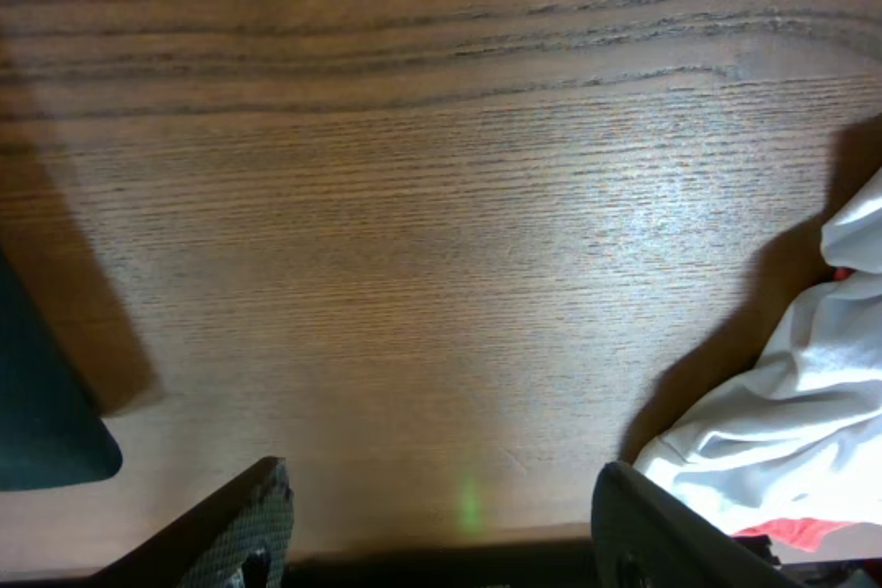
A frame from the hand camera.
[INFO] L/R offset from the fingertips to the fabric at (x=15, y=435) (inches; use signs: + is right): -6
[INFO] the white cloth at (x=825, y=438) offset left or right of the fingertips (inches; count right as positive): +6
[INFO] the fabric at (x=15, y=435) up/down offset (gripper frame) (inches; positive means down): +2
